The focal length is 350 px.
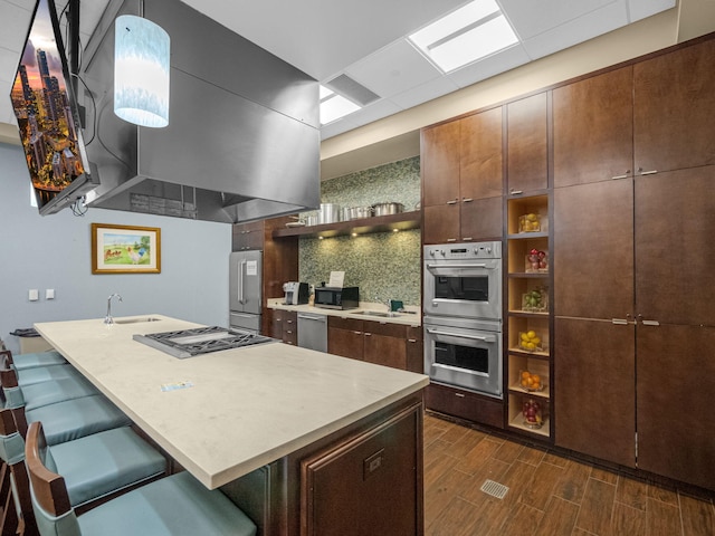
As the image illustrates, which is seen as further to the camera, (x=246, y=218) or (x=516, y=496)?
(x=246, y=218)

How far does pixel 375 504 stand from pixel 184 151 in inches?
69.0

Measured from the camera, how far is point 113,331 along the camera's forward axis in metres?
2.72

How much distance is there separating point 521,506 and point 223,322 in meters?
4.82

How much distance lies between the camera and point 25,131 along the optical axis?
7.63 ft

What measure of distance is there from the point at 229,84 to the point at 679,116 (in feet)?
8.92

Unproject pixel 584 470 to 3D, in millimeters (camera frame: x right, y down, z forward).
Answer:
(1567, 1398, 2389)

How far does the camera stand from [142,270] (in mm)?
4730

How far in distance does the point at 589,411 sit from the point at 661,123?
197 centimetres

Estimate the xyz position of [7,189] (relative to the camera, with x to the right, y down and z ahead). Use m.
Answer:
(-3.87, -0.87, 3.83)

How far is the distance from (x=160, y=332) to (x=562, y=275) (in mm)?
3069

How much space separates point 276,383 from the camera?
4.73 ft

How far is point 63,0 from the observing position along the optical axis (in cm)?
196

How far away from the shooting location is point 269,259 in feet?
17.0

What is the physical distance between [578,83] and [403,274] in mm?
2495

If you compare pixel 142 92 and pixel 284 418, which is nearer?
pixel 284 418

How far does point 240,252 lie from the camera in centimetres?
546

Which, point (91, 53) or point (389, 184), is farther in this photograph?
point (389, 184)

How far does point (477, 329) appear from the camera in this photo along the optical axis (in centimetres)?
297

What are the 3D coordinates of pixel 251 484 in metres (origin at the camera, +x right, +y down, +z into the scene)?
(-0.32, 0.65, 1.05)

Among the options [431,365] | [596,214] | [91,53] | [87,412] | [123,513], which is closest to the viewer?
[123,513]

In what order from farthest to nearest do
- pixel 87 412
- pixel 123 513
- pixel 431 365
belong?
pixel 431 365 → pixel 87 412 → pixel 123 513

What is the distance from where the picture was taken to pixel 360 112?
11.8 ft
